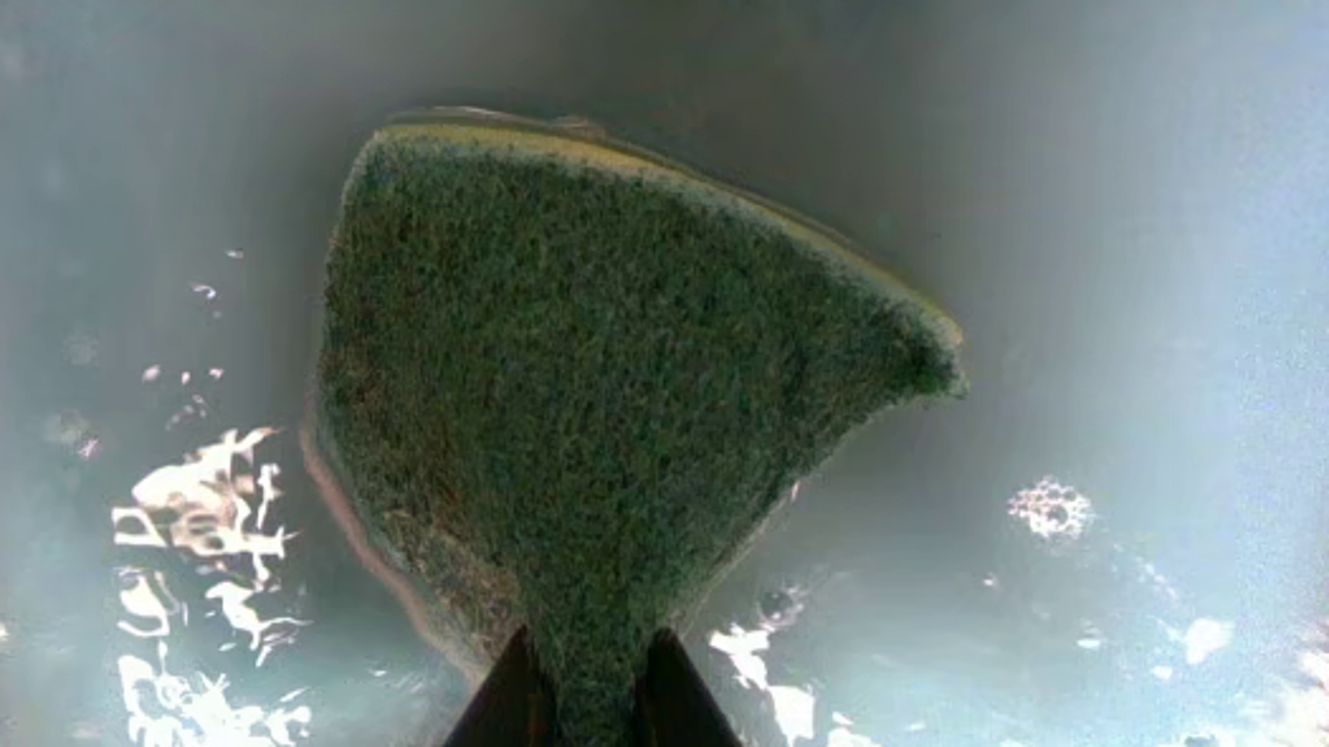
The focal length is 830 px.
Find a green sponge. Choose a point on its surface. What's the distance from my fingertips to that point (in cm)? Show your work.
Where the fingertips would meet: pixel (586, 672), depth ≈ 9.5 cm
Green sponge: pixel (618, 343), depth ≈ 8.3 cm
Forward = object depth − fingertip depth = 8.3 − 9.5 = -1.2 cm
Right of the fingertips ≈ 0.3 cm
Down from the fingertips ≈ -3.8 cm
Straight-line distance = √(forward² + right² + down²) = √((-1.2)² + 0.3² + (-3.8)²) = 4.0 cm
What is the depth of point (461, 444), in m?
0.086
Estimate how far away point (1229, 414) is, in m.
0.095
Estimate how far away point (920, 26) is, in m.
0.088
